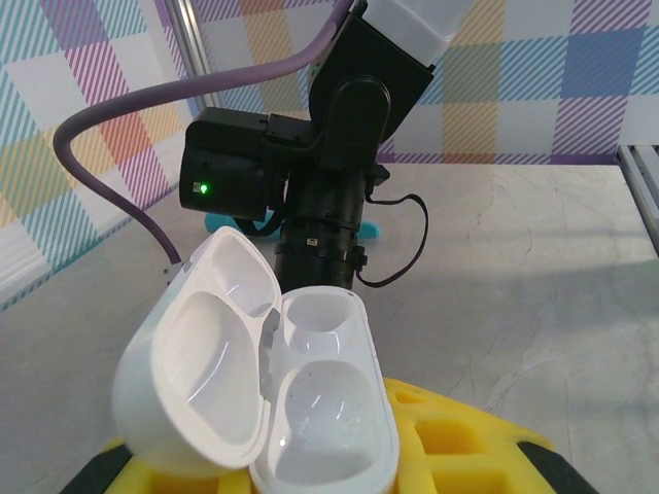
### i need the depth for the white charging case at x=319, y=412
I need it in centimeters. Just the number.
6.7

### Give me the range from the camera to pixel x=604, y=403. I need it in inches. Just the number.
11.0

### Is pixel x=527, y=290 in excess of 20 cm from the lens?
Yes

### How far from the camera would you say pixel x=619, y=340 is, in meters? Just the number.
0.323

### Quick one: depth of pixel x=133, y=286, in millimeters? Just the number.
500

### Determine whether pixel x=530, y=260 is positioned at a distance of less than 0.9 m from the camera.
Yes

